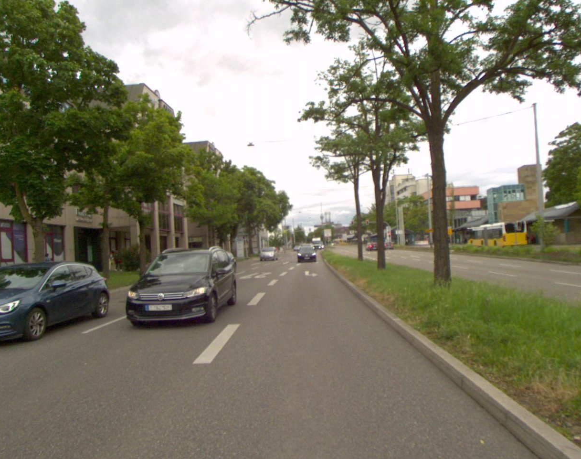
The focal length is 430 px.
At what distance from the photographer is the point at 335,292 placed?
15.0 metres

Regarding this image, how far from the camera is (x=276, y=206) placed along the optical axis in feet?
230

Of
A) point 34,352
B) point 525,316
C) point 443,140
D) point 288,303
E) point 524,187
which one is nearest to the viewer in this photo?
point 525,316

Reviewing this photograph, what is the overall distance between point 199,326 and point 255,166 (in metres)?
64.0

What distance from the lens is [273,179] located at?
72766mm

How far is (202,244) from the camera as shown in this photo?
59907 millimetres

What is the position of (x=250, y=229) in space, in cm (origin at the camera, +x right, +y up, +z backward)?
(-679, -21, -7366)

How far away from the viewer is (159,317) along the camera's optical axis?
8572 millimetres

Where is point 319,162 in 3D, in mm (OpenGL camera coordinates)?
(1431, 3263, -21702)

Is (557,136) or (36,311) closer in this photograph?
(36,311)

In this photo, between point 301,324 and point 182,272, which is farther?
point 182,272

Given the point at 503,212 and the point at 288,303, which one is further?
the point at 503,212

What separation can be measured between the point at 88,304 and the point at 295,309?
5.08m

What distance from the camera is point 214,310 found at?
937cm

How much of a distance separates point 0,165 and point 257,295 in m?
10.6

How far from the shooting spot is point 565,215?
155ft

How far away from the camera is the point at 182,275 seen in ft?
33.8

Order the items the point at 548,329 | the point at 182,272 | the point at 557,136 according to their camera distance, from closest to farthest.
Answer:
the point at 548,329, the point at 182,272, the point at 557,136

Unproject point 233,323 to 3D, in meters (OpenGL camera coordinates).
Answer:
(-1.30, -2.13, -9.78)

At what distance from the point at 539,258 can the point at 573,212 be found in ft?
83.3

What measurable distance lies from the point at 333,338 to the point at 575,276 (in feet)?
50.8

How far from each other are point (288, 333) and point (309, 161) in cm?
1404

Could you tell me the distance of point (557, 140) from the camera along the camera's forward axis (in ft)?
148
